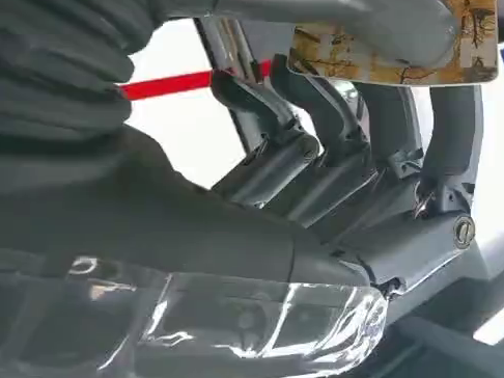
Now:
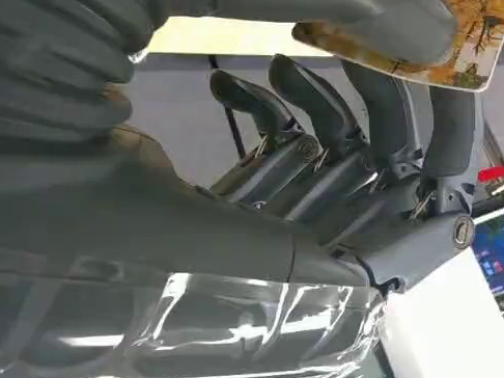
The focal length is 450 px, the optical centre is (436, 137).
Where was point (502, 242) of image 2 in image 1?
out of view
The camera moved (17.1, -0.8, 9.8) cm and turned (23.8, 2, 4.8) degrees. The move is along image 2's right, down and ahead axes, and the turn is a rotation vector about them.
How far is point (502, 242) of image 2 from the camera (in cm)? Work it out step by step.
Same point in image 1: out of view, so can't triangulate
Depth by eye ≈ 775.8 cm
